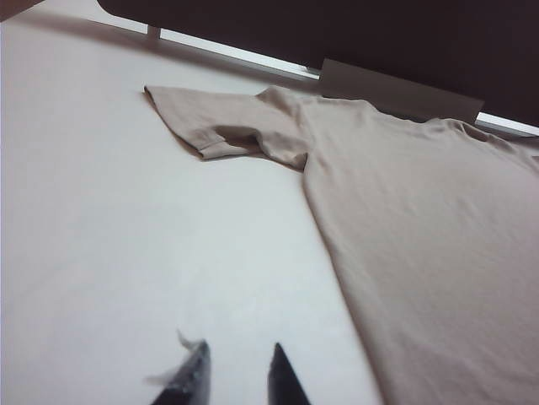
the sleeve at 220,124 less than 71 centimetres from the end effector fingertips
yes
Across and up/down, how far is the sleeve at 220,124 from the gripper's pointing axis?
left by 6.3 centimetres, down by 6.1 centimetres
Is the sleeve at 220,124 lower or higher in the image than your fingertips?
higher
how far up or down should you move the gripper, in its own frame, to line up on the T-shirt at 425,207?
down by 14.9 centimetres
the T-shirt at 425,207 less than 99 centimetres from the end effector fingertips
yes
